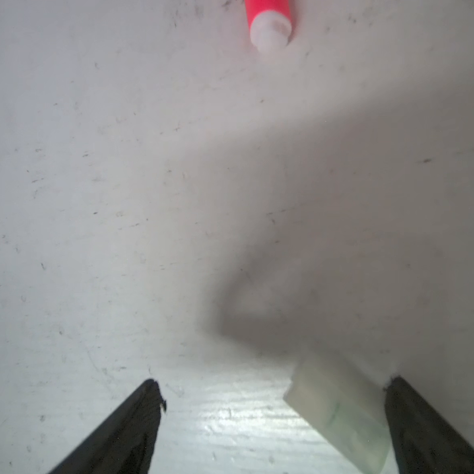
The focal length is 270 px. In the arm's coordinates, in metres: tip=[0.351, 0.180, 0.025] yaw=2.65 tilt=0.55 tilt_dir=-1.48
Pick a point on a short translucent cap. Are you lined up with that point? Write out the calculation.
Short translucent cap: at (338, 411)
Spot straight below the gripper: (282, 371)
Gap right in the picture ≈ 0.022 m
Gap up in the picture ≈ -0.012 m
Picture right, in the arm's axes = (cos(yaw), sin(yaw)) = (cos(2.65), sin(2.65)) = (-0.882, 0.472)
Picture up, in the arm's axes = (-sin(yaw), cos(yaw)) = (-0.472, -0.882)
Move = gap right × picture right + gap up × picture up = 0.022 × (-0.882, 0.472) + (-0.012) × (-0.472, -0.882) = (-0.014, 0.021) m
Goal = tip + move = (0.351, 0.180) + (-0.014, 0.021) = (0.337, 0.201) m
Distance to move = √((-0.014)² + 0.021²) = 0.025 m
Lined up (within 0.02 m)? 0.025 ≥ 0.02, so no
